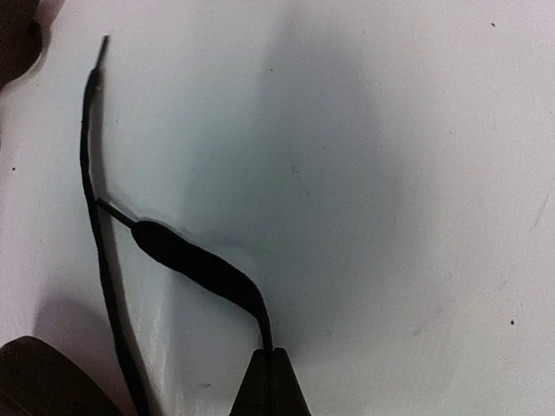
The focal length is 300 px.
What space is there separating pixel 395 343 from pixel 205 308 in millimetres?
69

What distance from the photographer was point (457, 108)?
0.310ft

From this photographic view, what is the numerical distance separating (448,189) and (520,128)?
4.8 centimetres

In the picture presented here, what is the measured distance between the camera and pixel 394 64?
9.8 centimetres

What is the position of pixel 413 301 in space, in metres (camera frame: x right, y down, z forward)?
(0.049, 0.032, 0.093)

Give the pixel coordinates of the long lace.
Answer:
(85,130)

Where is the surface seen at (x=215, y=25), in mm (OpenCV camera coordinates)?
(-23, -75, 106)

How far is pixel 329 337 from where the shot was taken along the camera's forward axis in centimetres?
9.5

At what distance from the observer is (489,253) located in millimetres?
90

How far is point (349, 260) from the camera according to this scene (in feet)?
0.315

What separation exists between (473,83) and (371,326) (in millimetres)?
102

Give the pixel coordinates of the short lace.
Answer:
(200, 269)

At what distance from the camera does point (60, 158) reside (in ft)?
0.361

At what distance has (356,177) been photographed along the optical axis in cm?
9.7

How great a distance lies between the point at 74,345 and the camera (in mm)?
105

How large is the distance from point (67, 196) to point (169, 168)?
52mm
